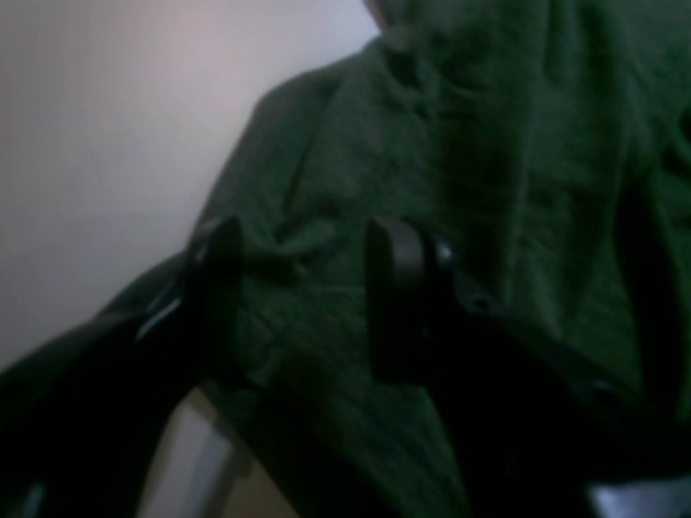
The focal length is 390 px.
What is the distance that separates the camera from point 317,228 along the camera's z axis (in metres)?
0.13

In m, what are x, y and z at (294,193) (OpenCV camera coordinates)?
(-0.018, -0.022, 0.131)

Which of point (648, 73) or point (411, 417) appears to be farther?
point (648, 73)

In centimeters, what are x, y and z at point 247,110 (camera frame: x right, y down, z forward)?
(-3.7, -5.6, 14.6)

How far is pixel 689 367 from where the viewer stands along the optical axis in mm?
147

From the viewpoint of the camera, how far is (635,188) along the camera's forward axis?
15.4cm

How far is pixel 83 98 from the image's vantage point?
0.445ft

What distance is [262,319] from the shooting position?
0.12 metres

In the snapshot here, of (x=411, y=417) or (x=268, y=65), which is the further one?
(x=268, y=65)

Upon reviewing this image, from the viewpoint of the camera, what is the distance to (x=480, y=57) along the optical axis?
0.15 meters

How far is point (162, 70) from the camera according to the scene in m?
0.14

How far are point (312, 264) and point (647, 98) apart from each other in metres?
0.15

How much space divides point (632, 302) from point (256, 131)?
14.8 centimetres

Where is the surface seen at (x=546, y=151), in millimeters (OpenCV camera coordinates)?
(72, -39, 147)

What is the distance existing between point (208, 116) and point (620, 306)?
6.45 inches

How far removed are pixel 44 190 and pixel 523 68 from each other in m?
0.17

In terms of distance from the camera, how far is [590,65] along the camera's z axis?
157mm

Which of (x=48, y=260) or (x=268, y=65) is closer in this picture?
(x=48, y=260)

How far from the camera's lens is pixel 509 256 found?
134 mm

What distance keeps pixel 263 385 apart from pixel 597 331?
115 millimetres

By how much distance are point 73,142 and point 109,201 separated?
0.03 meters
